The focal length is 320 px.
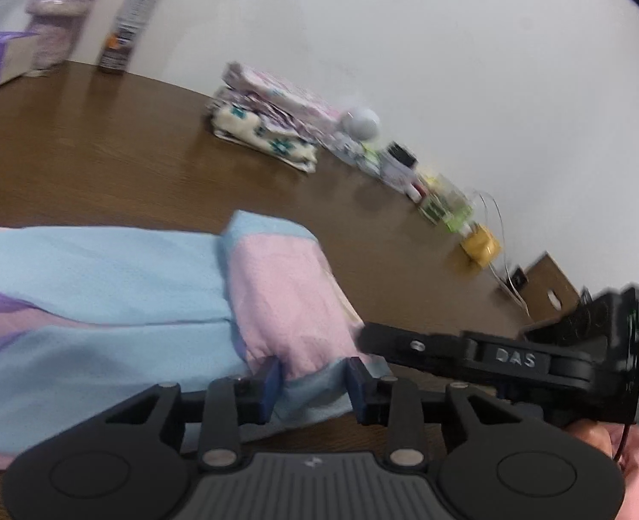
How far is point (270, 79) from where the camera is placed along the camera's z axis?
389 millimetres

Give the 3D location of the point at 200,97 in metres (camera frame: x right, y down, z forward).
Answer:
(-0.222, -0.313, 0.523)

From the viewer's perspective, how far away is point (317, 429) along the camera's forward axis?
16.9cm

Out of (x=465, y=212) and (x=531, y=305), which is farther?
(x=531, y=305)

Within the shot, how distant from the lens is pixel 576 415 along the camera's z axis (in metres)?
0.125

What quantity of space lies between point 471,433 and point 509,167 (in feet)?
3.835

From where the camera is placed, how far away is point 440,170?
0.888 m

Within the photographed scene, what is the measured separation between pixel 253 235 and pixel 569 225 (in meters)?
1.659

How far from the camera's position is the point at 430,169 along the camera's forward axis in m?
0.875

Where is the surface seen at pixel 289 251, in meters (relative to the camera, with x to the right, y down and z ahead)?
(-0.020, -0.005, 0.212)

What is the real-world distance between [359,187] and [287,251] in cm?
42.3

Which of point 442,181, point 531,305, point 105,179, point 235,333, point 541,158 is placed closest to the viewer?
point 235,333

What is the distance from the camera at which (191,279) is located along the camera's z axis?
18.9 cm

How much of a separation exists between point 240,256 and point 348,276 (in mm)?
152

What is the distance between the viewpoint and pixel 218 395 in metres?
0.088

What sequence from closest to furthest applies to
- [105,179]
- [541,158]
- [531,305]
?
[105,179]
[541,158]
[531,305]

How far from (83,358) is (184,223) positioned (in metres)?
0.144

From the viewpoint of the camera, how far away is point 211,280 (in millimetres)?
197

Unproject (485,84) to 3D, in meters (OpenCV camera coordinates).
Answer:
(0.463, -0.507, 0.718)

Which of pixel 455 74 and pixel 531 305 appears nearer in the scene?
pixel 455 74

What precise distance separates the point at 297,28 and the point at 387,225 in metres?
0.443

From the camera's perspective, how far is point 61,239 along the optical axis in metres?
0.148

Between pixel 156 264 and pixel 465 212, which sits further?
pixel 465 212
